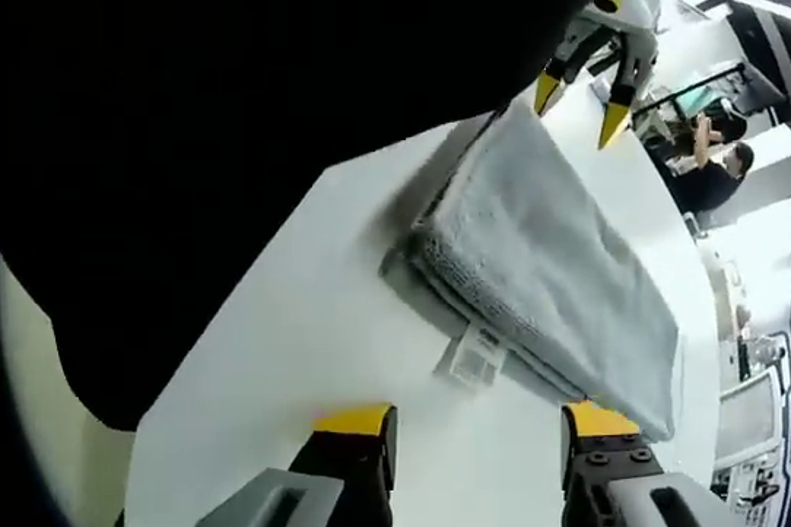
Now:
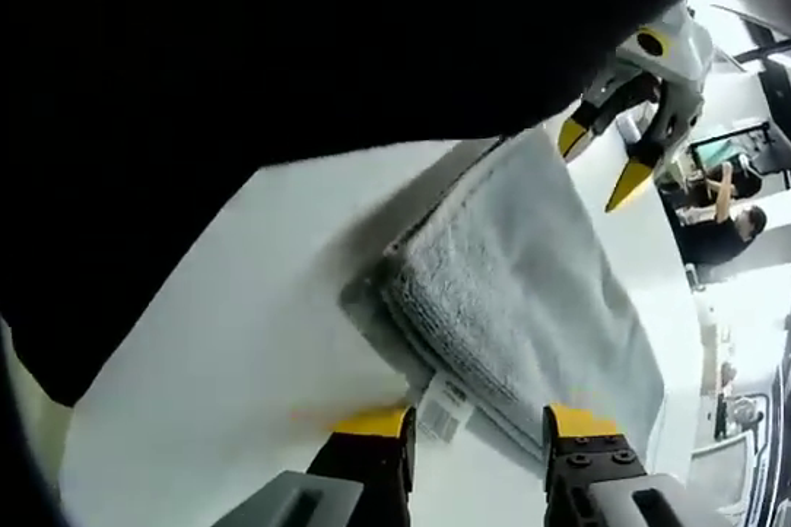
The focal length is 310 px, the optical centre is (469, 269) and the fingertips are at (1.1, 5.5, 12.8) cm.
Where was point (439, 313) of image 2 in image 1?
[466, 266]
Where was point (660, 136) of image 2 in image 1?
[628, 79]
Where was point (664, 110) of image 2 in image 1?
[627, 57]
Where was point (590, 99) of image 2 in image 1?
[558, 56]
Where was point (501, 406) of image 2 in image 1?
[529, 344]
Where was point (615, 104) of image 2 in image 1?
[580, 56]
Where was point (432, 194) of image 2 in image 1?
[444, 171]
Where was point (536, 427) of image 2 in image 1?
[562, 362]
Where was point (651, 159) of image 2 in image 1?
[626, 99]
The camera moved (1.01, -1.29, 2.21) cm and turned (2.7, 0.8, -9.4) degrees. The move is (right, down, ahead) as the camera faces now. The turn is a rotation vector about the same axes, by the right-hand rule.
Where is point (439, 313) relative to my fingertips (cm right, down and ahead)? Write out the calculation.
In image 1: (466, 266)
Lens distortion: small
With the camera's turn undone = (466, 266) rotated by (-2.7, -0.8, 9.4) degrees = (461, 280)
Shift in y = 280 - 313 = -33 px
Pixels from centre = 280 - 269 = 11 px
Depth = (focal length · move down - pixels from centre · move ahead) / shift = (310 · (-1.29) - 11 · 2.21) / (-33) = (-399.9 - 24.31) / (-33) = -424.21 / (-33) = 12.9 cm
Right of the camera = (x - centre x) · depth / focal length = (439 - 469) · 12.9 / 310 = -1.2 cm
Down from the camera = (y - centre y) · depth / focal length = (313 - 269) · 12.9 / 310 = 1.8 cm
Offset = (right, down, depth) - fingertips = (-1.2, 1.8, 12.9) - (1.1, 5.5, 12.8) = (-2.3, -3.7, 0.1) cm
Between the fingers? no
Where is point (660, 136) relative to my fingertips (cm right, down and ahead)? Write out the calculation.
In image 1: (628, 79)
Lens distortion: too large to triangulate
Depth ≈ 18.0 cm
Right of the camera ≈ 14.0 cm
Down from the camera ≈ -9.8 cm
Offset = (right, down, depth) - fingertips = (14.0, -9.8, 18.0) - (1.1, 5.5, 12.8) = (12.9, -15.3, 5.2) cm
Between the fingers? no
